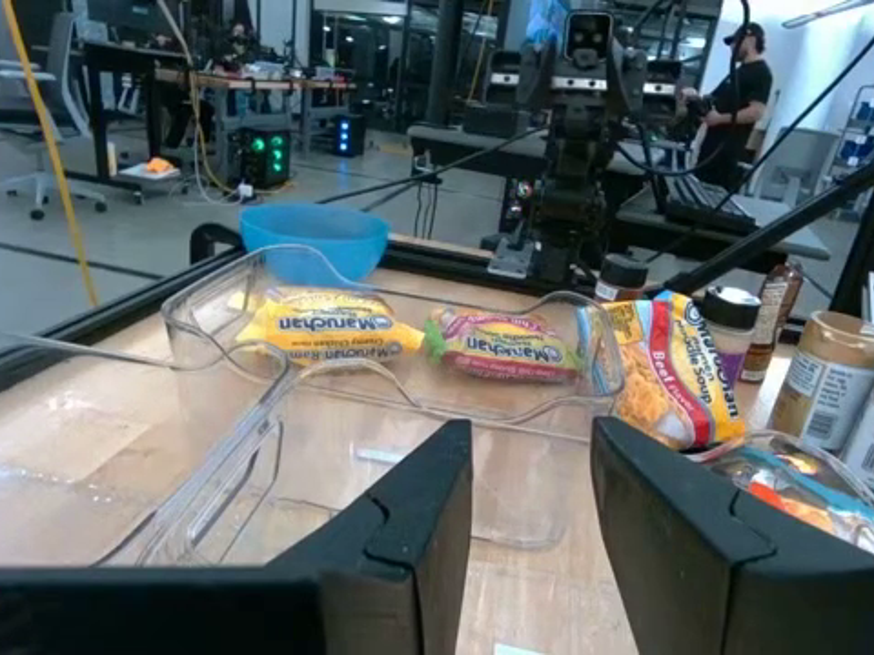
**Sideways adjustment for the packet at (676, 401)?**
Right 132 millimeters

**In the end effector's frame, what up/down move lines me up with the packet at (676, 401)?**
Down 131 millimeters

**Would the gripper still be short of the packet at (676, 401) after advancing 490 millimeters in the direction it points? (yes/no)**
No

